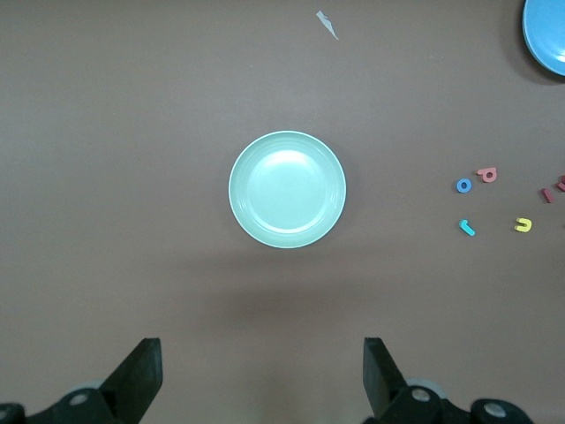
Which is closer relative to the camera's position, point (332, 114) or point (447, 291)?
point (332, 114)

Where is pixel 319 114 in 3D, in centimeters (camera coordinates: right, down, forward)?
(5.8, -17.3, 58.4)

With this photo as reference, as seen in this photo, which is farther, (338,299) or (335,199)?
(338,299)

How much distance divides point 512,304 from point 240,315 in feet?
1.655

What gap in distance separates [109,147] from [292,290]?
0.410m

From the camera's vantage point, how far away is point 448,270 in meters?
0.620

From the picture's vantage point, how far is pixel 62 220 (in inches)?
23.94

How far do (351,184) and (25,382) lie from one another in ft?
2.365

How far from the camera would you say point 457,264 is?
0.618 meters

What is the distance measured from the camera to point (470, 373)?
2.121 feet

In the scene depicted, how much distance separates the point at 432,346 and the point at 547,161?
39.1cm

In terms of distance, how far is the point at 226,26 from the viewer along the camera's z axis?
563mm

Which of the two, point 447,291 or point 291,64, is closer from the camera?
point 291,64

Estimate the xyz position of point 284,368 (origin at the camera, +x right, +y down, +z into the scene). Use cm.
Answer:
(-0.1, 29.0, 64.6)

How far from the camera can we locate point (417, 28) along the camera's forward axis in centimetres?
56.4

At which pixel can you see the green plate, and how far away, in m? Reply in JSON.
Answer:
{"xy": [287, 190], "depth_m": 0.597}

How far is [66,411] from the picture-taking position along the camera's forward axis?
98 mm

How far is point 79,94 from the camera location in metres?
0.579
